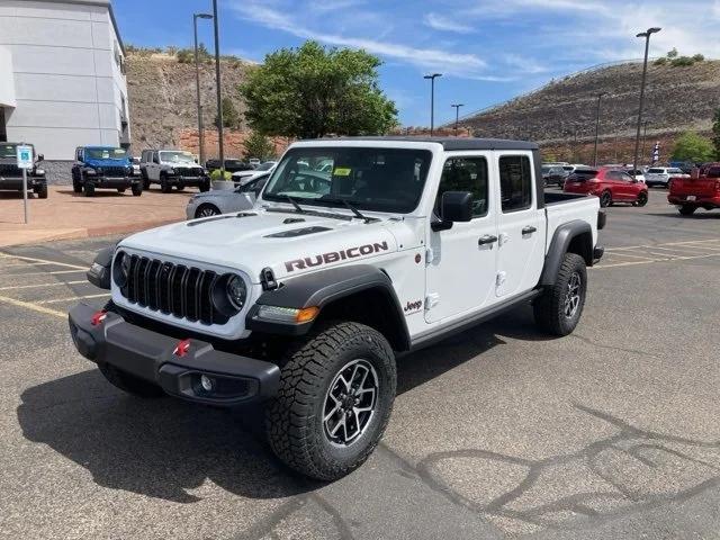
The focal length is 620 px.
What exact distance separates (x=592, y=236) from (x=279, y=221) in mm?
3659

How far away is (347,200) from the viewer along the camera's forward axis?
4312 millimetres

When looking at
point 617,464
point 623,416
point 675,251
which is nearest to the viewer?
point 617,464

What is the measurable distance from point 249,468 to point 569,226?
3.83 m

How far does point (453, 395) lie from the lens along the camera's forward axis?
14.9 feet

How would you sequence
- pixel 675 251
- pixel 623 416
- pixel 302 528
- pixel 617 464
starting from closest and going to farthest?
1. pixel 302 528
2. pixel 617 464
3. pixel 623 416
4. pixel 675 251

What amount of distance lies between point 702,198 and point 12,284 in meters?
19.9

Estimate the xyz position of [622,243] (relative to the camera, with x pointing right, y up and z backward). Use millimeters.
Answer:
(5649, 569, -13422)

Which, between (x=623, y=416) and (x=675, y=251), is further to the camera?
(x=675, y=251)

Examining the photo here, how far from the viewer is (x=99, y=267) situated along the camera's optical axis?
405 centimetres

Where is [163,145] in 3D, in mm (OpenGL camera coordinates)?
(-21213, 13433, -67438)

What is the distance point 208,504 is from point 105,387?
186 centimetres

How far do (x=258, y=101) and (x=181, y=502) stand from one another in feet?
108

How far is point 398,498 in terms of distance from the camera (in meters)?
3.17

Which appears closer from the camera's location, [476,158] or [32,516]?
[32,516]

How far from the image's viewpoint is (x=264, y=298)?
306cm

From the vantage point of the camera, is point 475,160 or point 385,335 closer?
point 385,335

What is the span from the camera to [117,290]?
379cm

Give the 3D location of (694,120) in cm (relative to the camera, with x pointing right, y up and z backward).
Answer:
(3838, 1709, -7156)

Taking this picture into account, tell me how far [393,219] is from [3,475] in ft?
8.65

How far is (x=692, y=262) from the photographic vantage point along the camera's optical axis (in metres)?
11.0

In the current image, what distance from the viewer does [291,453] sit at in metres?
3.08

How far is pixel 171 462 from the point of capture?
3.49m
